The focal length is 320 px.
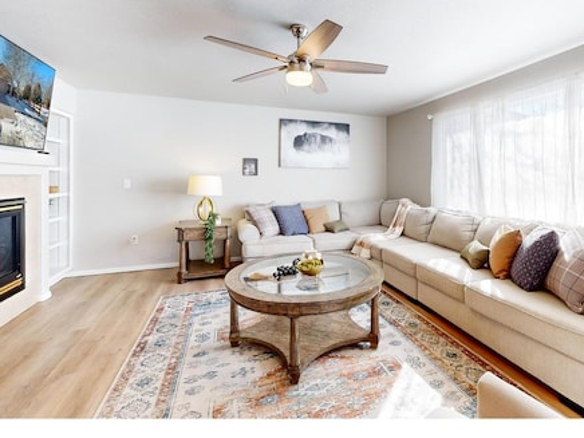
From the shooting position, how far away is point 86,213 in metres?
4.40

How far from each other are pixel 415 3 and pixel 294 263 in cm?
201

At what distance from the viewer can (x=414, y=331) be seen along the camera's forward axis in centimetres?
238

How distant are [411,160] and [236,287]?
140 inches

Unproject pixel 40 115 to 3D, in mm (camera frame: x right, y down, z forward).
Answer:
(-2217, -941, 3301)

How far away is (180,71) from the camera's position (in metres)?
3.40

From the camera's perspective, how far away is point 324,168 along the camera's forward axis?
5.07 meters

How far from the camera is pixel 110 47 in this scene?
2.89m

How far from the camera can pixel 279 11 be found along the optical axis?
80.7 inches

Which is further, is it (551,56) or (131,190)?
(131,190)

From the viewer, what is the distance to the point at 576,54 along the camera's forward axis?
2.19 meters

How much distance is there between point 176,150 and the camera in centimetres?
456

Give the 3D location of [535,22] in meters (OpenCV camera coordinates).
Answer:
(1.67, -1.35, 1.92)

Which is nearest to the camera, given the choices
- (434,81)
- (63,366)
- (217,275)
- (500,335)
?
(500,335)

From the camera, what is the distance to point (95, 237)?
4.44 metres

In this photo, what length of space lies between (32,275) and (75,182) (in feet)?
4.36

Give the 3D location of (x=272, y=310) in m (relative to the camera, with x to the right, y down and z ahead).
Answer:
(-0.09, 0.51, 1.84)

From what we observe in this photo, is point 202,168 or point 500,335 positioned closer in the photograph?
point 500,335

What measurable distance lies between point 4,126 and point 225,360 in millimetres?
2540

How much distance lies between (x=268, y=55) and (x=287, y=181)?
9.55 feet

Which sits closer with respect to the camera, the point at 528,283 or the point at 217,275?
the point at 528,283

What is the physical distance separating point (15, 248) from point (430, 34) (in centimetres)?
390

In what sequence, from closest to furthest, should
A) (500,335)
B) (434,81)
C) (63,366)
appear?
1. (500,335)
2. (63,366)
3. (434,81)
